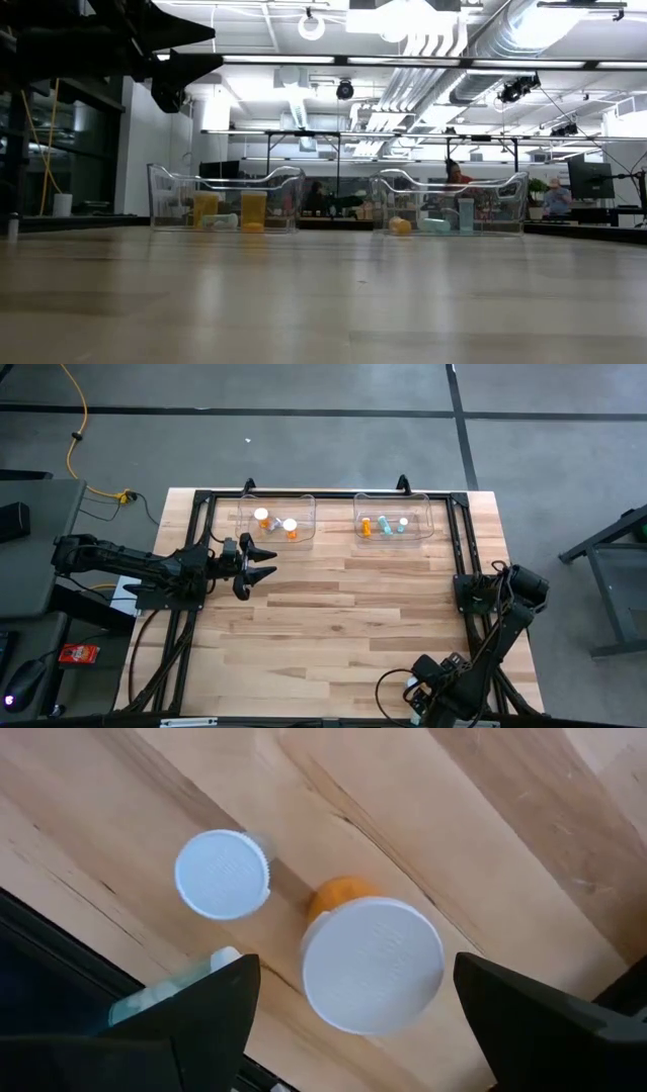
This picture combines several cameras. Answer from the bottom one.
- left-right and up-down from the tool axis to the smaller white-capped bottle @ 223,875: left by 4.1 cm and up by 3.2 cm
